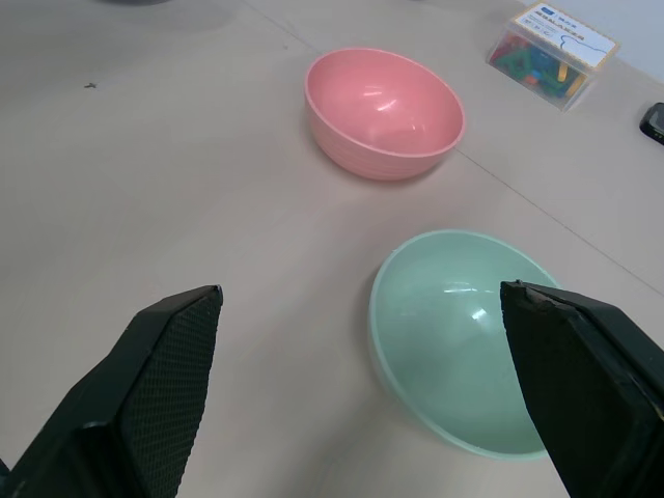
### For this image, is the pink bowl at (383,112) less than 700 mm away from the camera? (yes/no)
yes

### Which sits further from the lens, the spot at (467,237) or the spot at (459,127)?
spot at (459,127)

### i need the depth for the spot at (505,173)
I need it in mm. No need to be exact. Number only.
401

### From where this photo was taken, how far away is the green bowl at (467,337), in mm? No need to be exact. Number only.
272

### How far does the spot at (260,265) lie from the point of view of this shot, in mm? No need to be exact. Number only.
286

### How far back from the lens is the spot at (286,299), in mm? No need to be exact. Number only.
274

### Estimate, in the real 3D scene, the distance from the spot at (467,237) to the green bowl at (467,337). I need it in mm. No need to be exact. Number only.
67

